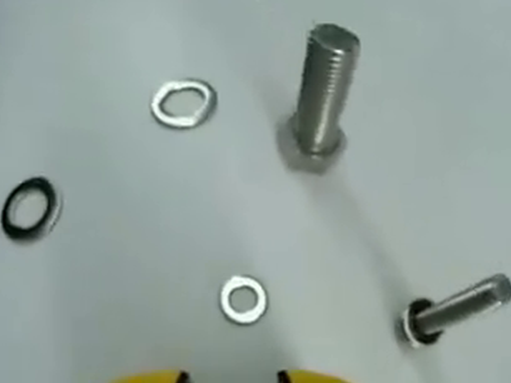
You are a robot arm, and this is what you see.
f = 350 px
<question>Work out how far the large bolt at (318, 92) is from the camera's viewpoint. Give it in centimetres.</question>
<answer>12.4 centimetres</answer>
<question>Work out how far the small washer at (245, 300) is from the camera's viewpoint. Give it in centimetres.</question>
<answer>13.8 centimetres</answer>
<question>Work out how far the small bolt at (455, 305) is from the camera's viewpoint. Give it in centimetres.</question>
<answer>9.6 centimetres</answer>
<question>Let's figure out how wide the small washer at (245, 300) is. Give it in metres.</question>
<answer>0.019 metres</answer>
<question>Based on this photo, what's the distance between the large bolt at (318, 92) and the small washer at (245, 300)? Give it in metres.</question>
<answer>0.086 metres</answer>
